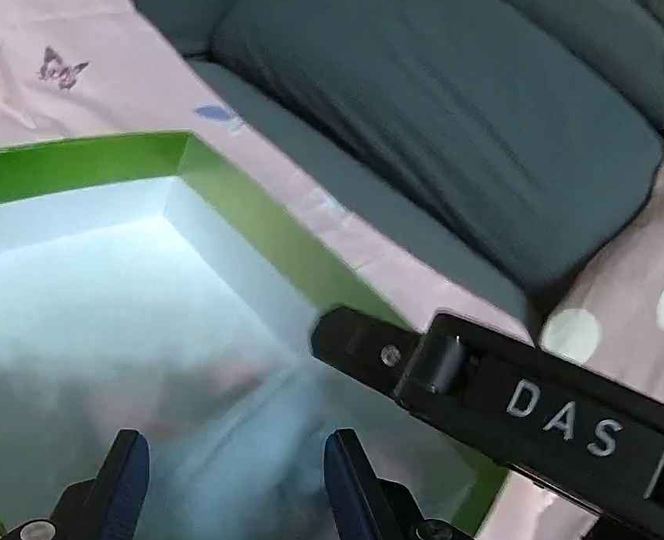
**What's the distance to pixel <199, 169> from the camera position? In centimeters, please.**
29.9 centimeters

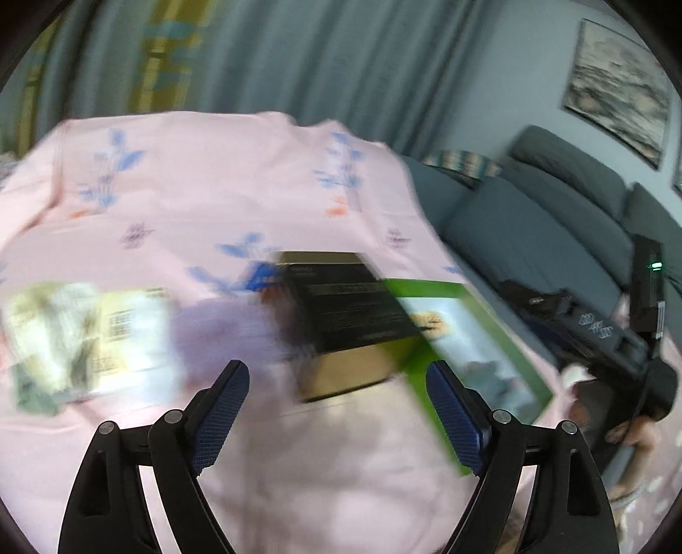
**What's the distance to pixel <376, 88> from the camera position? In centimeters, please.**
93.4 centimeters

